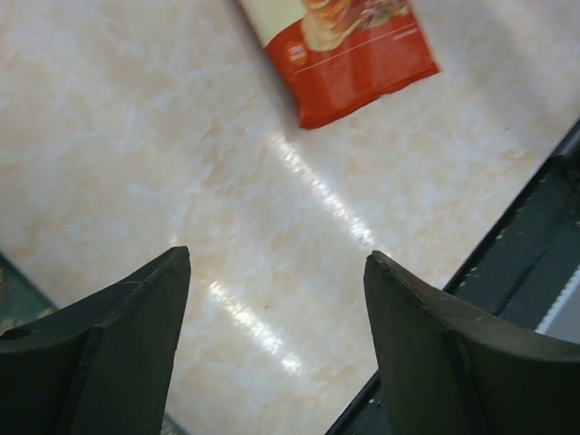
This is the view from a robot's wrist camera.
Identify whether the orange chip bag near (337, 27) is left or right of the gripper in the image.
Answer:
Right
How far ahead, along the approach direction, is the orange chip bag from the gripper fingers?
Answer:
Around 33.3 cm
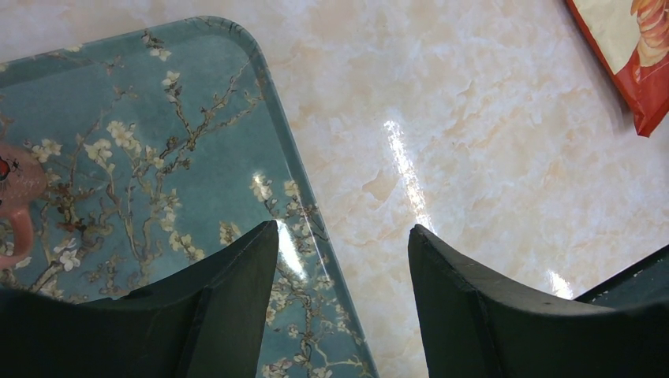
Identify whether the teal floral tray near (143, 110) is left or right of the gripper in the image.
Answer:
Left
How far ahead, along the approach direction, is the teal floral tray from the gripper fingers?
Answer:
Around 16.1 cm
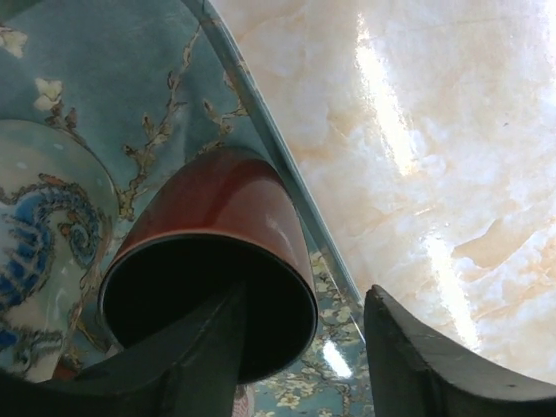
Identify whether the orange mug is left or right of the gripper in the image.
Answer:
Left
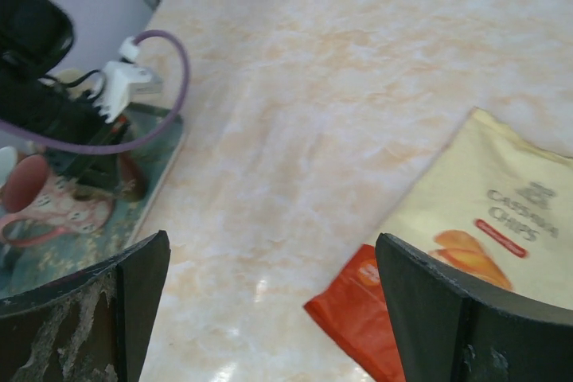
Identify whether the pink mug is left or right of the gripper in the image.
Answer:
Left
